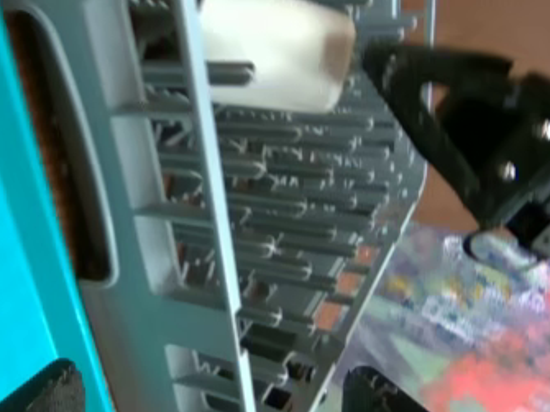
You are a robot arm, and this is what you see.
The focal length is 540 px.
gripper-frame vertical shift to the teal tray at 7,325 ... down 10.6 centimeters
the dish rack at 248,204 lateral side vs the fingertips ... right
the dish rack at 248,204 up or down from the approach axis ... down
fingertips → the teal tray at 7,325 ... 20.7 centimeters
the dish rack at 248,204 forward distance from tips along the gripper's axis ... 27.4 centimeters
